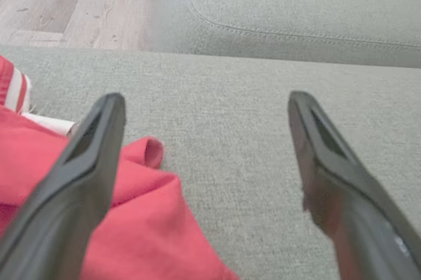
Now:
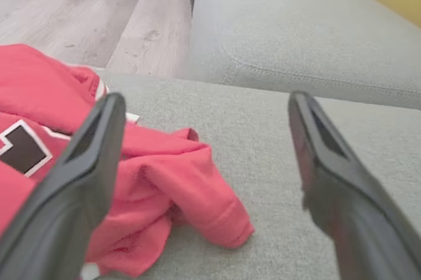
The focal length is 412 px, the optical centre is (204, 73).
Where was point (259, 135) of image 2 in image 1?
[248, 131]
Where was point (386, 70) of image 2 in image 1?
[381, 22]
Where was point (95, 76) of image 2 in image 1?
[6, 66]
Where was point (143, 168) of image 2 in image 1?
hidden
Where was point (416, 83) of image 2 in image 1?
[415, 35]
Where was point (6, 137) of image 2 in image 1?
out of view
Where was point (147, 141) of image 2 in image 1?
hidden
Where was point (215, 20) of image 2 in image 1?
out of view
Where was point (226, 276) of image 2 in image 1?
out of view
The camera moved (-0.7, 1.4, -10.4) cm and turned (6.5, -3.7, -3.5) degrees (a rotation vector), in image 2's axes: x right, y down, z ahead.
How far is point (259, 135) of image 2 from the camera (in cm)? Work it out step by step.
In image 1: (248, 131)
Lens distortion: small
With the camera's turn undone = (248, 131) rotated by (-6.5, 3.7, 3.5) degrees = (271, 184)
Shift in y = 184 - 135 = 49 px
Pixels from centre = 184 - 73 = 111 px
Depth = (focal length * move down - pixels from centre * move ahead) / shift = (412 * 1.4 - 111 * (-10.4)) / 49 = (576.8 - (-1154.4)) / 49 = 1731.2 / 49 = 35.3 cm
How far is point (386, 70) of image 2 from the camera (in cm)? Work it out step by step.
In image 1: (381, 22)
Lens distortion: small
With the camera's turn undone = (381, 22) rotated by (-6.5, 3.7, 3.5) degrees = (414, 80)
Shift in x = 414 - 386 = 28 px
Pixels from centre = 414 - 204 = 210 px
Depth = (focal length * move right - pixels from centre * move ahead) / shift = (412 * (-0.7) - 210 * (-10.4)) / 28 = (-288.4 - (-2184)) / 28 = 1895.6 / 28 = 67.7 cm
